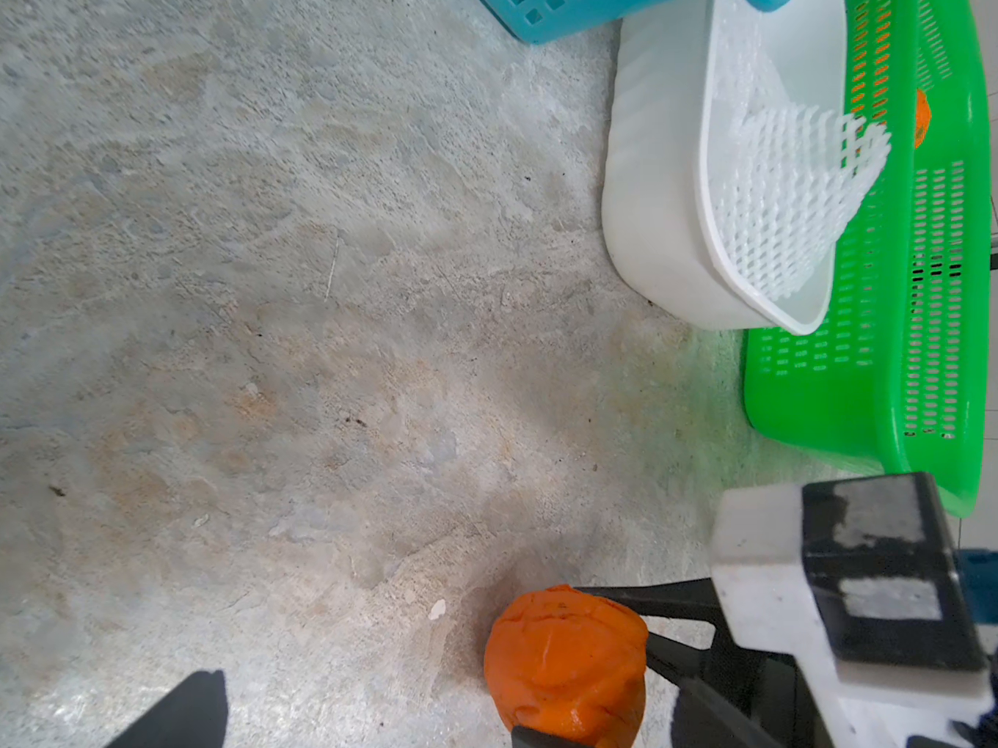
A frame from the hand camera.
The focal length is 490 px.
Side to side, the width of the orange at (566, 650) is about 2.4 inches.
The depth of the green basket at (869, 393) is 11.3 inches.
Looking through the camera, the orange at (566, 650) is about 7.3 inches away.
